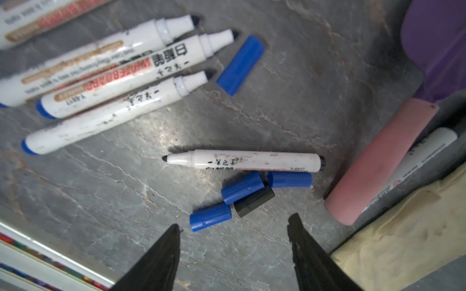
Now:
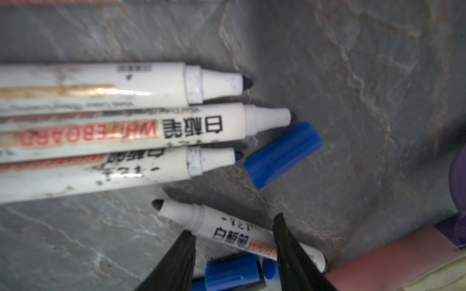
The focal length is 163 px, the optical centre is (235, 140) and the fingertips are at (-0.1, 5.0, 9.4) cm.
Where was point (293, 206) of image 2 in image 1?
[274, 118]
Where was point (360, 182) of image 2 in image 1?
[326, 82]
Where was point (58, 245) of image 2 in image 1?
[119, 179]
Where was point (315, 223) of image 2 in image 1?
[302, 132]
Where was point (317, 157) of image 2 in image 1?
[275, 67]
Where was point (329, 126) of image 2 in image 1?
[274, 37]
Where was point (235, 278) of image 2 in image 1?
[244, 190]
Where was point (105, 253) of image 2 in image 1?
[148, 183]
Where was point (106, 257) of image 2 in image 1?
[149, 187]
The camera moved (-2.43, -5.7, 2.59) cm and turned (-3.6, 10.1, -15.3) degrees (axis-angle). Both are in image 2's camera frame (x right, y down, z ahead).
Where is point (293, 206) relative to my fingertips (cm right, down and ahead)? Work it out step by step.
In image 1: (274, 118)
Lens distortion: small
Without the rotation = (274, 118) rotated by (3.6, -10.1, 15.3) degrees = (251, 115)
Shift in y = 115 − 206 = -91 px
Pixels from centre = 115 − 140 = -25 px
Depth = (focal length × move down − pixels from centre × move ahead) / shift = (163 × (-5.7) − (-25) × 2.59) / (-91) = (-929.1 − (-64.75)) / (-91) = -864.35 / (-91) = 9.5 cm
Right of the camera ≈ 3.3 cm
Down from the camera ≈ 3.6 cm
Offset = (right, down, depth) − fingertips = (3.3, 3.6, 9.5) − (-0.1, 5.0, 9.4) = (3.4, -1.4, 0.1) cm
Between the fingers? maybe
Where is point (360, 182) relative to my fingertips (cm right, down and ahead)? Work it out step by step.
In image 1: (326, 82)
Lens distortion: small
Without the rotation = (326, 82) rotated by (3.6, -10.1, 15.3) degrees = (305, 97)
Shift in y = 97 − 182 = -85 px
Pixels from centre = 97 − 140 = -43 px
Depth = (focal length × move down − pixels from centre × move ahead) / shift = (163 × (-5.7) − (-43) × 2.59) / (-85) = (-929.1 − (-111.37)) / (-85) = -817.73 / (-85) = 9.6 cm
Right of the camera = (x − centre x) × depth / focal length = (360 − 235) × 9.6 / 163 = 7.4 cm
Down from the camera = (y − centre y) × depth / focal length = (182 − 140) × 9.6 / 163 = 2.5 cm
Offset = (right, down, depth) − fingertips = (7.4, 2.5, 9.6) − (-0.1, 5.0, 9.4) = (7.5, -2.5, 0.2) cm
Between the fingers? no
